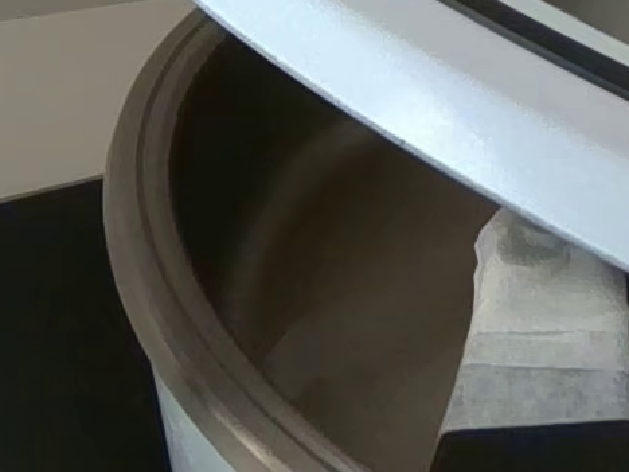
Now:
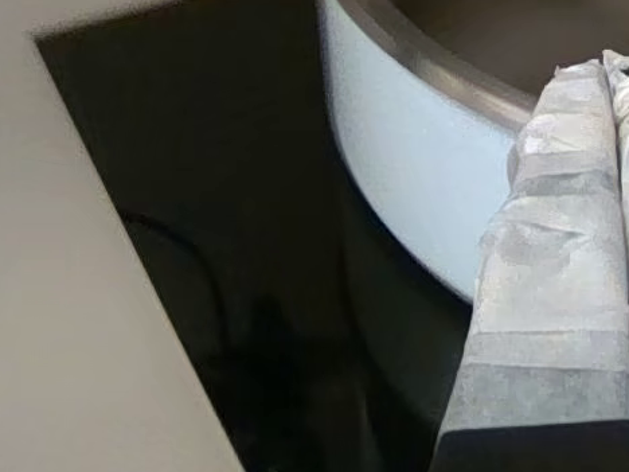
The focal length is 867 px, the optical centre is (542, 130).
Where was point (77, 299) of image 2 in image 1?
out of view
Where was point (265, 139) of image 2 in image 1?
[70, 439]
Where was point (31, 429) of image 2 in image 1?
out of view
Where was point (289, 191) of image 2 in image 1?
out of view
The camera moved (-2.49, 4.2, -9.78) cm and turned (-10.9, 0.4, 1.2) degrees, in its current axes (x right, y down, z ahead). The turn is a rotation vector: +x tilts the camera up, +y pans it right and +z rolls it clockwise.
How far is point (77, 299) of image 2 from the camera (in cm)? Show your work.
Match in image 1: out of view, so can't triangulate
Depth by eye ≈ 30.3 cm
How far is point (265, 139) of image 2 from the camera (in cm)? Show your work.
Match in image 1: (70, 439)
Lens distortion: small
With the camera's turn undone = (70, 439) rotated by (10.9, -0.4, -1.2) degrees = (90, 273)
Disparity in x = 90 - 265 = -175 px
Pixels from centre = 90 - 542 = -452 px
Depth = (focal length * move right - pixels from centre * move ahead) / disparity = (867 * (-2.49) - (-452) * (-9.78)) / (-175) = (-2158.83 - 4420.56) / (-175) = -6579.39 / (-175) = 37.6 cm
